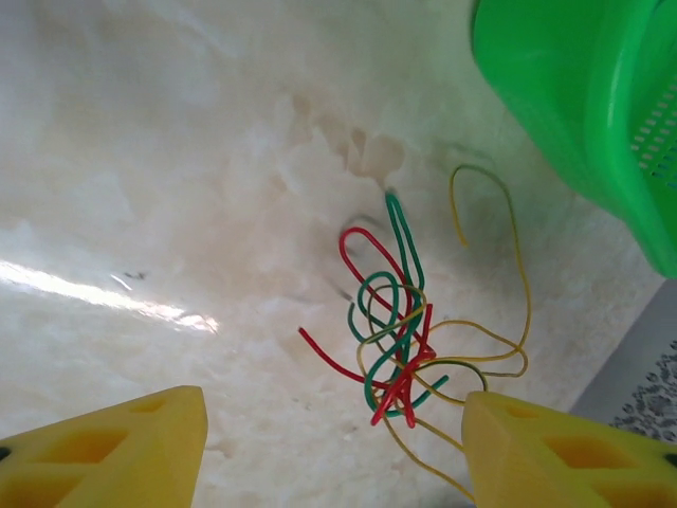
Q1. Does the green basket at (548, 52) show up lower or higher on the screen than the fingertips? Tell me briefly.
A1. In the 2D image, the green basket at (548, 52) appears higher than the fingertips.

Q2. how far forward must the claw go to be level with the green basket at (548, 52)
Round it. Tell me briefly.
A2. About 0.11 metres along the axis.

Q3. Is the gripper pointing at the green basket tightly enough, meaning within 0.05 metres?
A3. No

